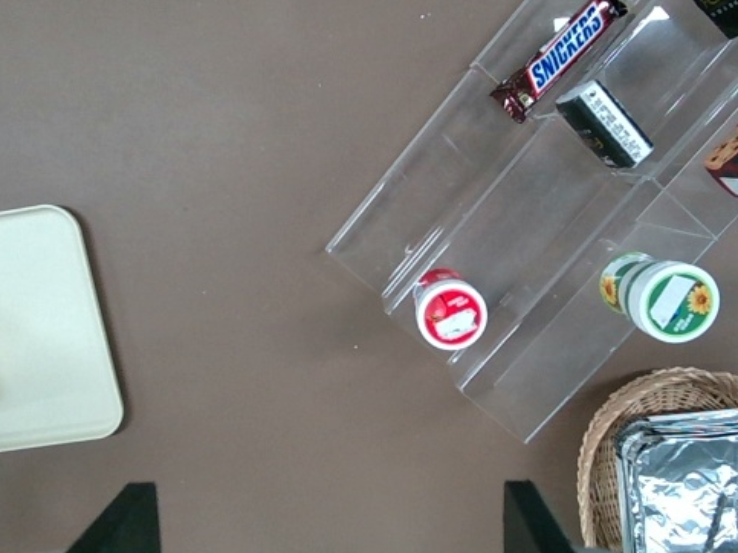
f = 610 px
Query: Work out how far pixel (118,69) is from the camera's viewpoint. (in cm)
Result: 59.2 centimeters.
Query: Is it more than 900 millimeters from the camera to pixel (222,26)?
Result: No.
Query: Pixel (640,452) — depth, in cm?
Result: 58.8 centimeters.
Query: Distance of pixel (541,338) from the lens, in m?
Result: 0.622 meters.
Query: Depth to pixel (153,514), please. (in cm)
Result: 13.8 centimeters.
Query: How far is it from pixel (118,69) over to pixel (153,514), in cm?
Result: 55.5 centimeters.
